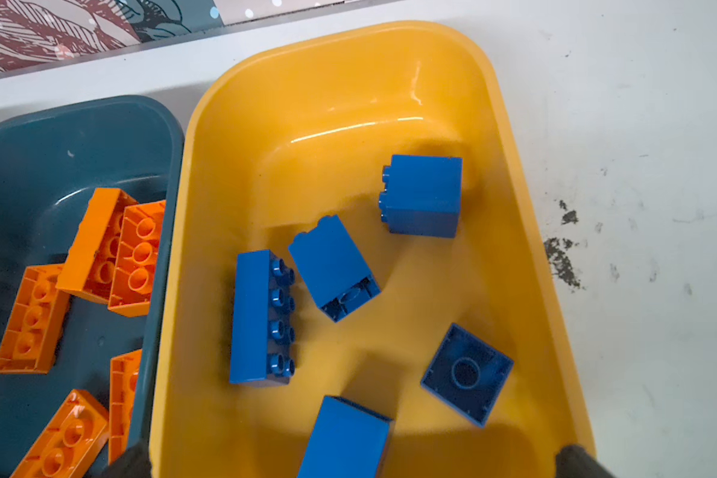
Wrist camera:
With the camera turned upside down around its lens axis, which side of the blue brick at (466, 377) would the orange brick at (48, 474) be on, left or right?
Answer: right
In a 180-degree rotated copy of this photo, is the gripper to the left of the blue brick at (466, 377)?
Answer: no
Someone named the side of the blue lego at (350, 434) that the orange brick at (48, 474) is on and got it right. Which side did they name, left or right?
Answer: left
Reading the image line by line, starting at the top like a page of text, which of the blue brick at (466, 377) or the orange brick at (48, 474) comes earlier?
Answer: the blue brick
